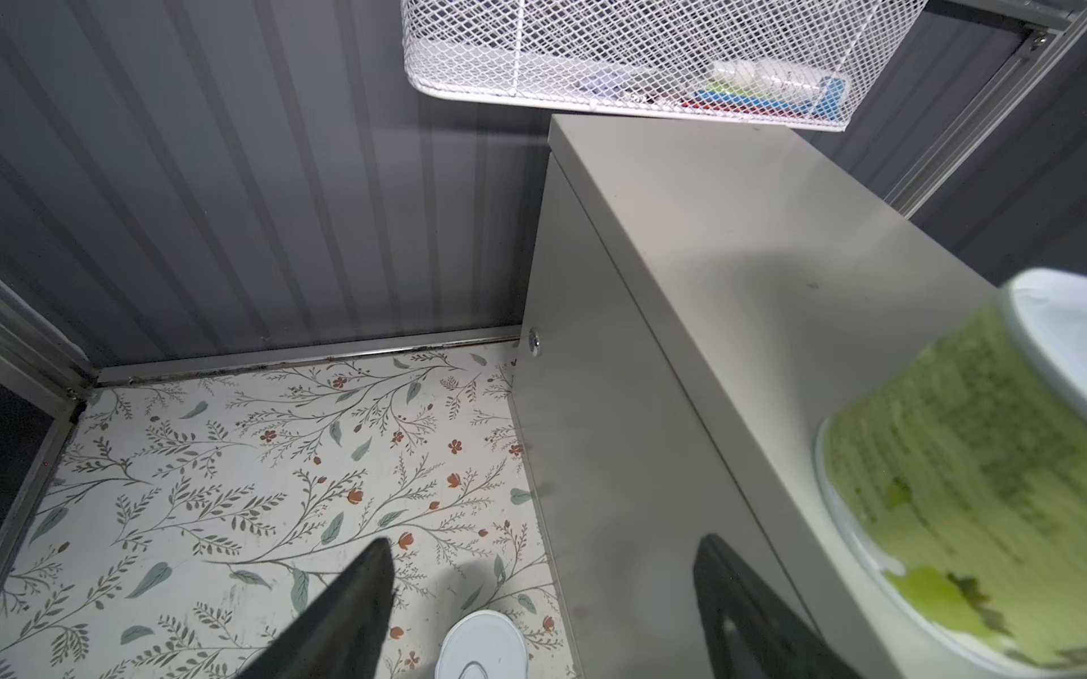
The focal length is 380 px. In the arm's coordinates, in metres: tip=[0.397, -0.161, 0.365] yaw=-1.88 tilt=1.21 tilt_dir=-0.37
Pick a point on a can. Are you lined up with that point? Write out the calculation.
Can: at (953, 499)
Going straight down, the gripper lands at: (485, 671)
Error right in the image ≈ 0.092 m
Error up in the image ≈ 0.007 m
Image right, in the arm's axes = (cos(yaw), sin(yaw)) = (cos(-1.88), sin(-1.88)) = (-0.304, -0.953)
Image up, in the arm's axes = (-sin(yaw), cos(yaw)) = (0.953, -0.304)
Move = error right × image right + error up × image up = 0.092 × (-0.304, -0.953) + 0.007 × (0.953, -0.304) = (-0.021, -0.090) m
New position = tip + move = (0.397, -0.161) + (-0.021, -0.090) = (0.376, -0.251) m
Distance to move = √((-0.021)² + (-0.090)²) = 0.092 m
Lined up (within 0.02 m)? 0.092 ≥ 0.02, so no
